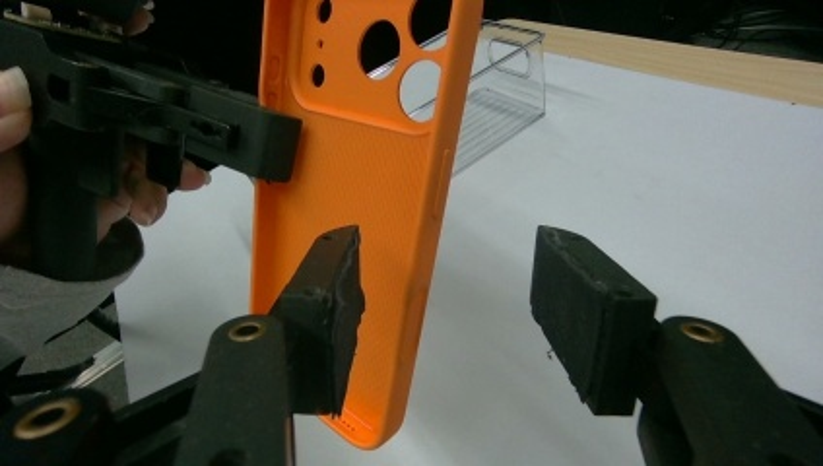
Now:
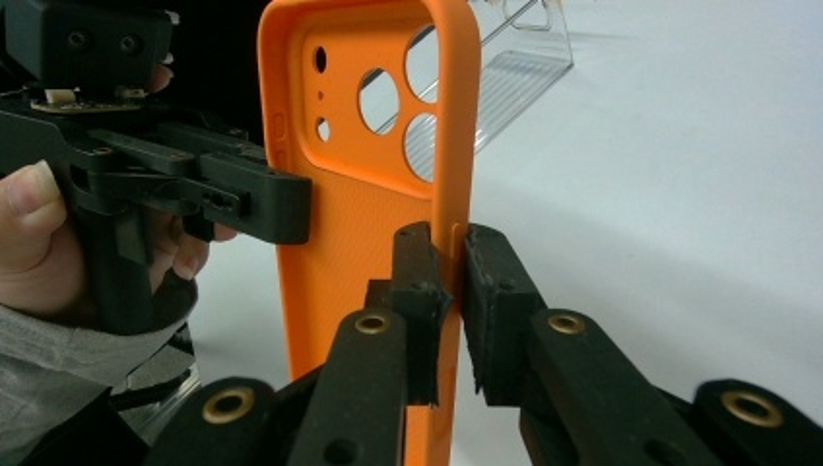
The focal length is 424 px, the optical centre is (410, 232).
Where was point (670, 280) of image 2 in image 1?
hidden
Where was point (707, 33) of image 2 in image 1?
[664, 112]
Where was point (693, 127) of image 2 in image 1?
[644, 193]
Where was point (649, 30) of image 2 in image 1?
[615, 97]
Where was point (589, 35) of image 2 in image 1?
[562, 90]
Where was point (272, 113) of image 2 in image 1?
moved
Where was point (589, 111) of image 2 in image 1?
[554, 160]
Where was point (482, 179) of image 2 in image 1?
[447, 205]
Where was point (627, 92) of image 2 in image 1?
[591, 149]
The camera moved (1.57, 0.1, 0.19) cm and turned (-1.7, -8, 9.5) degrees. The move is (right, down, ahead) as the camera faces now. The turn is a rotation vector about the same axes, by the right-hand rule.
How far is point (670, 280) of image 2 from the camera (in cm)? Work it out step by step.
In image 1: hidden, so can't triangulate
Depth by eye: about 20.8 cm
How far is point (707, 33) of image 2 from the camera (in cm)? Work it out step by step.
In image 1: (664, 112)
Lens distortion: small
With the camera's turn undone = (664, 112) rotated by (1.7, 8, -9.5) degrees = (727, 35)
Parallax in x = 727 - 707 = 20 px
Pixels from centre = 727 - 410 = 317 px
Depth = (focal length * move right - pixels from centre * move ahead) / parallax = (424 * 1.57 - 317 * 0.19) / 20 = (665.68 - 60.23) / 20 = 605.45 / 20 = 30.3 cm
